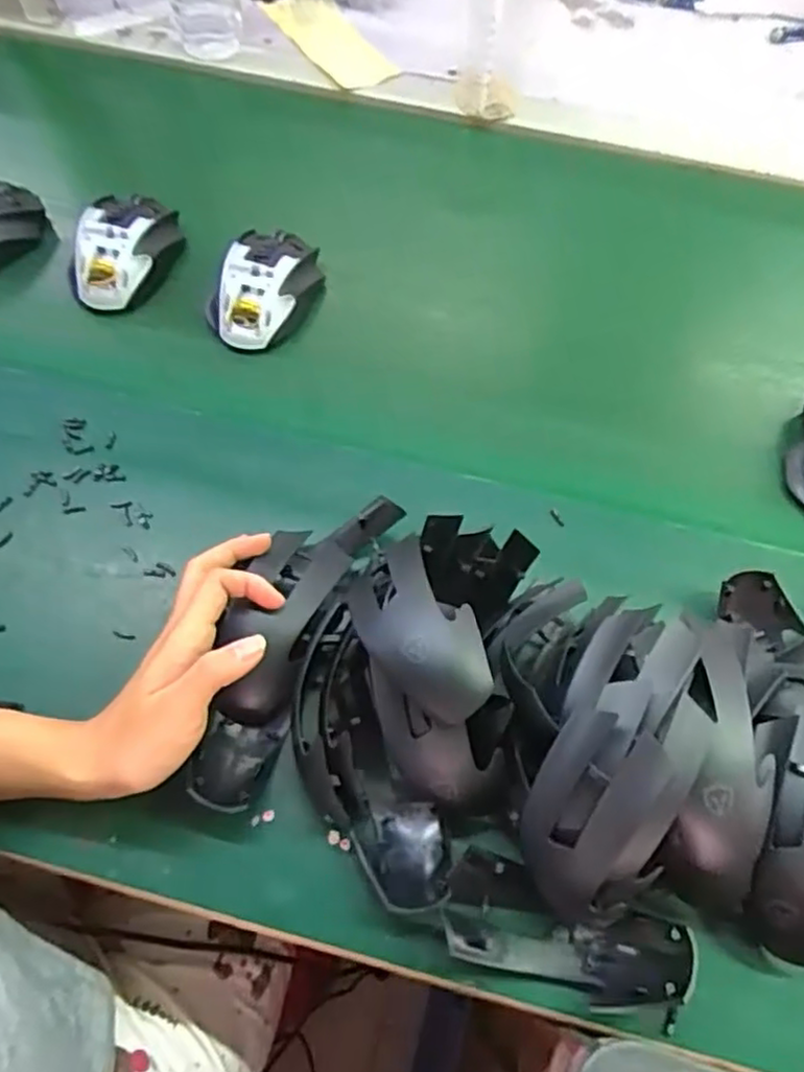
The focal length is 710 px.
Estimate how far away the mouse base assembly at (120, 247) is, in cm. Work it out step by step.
Edges: (111, 195), (111, 314)
True size ≈ 9.7 cm
Apparent size = 314 − 195 = 119 px
Depth = focal length × true size / apparent size = 710 × 9.7 / 119 = 57.9 cm
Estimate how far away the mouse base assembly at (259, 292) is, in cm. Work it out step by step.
Edges: (253, 230), (253, 354)
True size ≈ 9.8 cm
Apparent size = 354 − 230 = 124 px
Depth = focal length × true size / apparent size = 710 × 9.8 / 124 = 56.1 cm
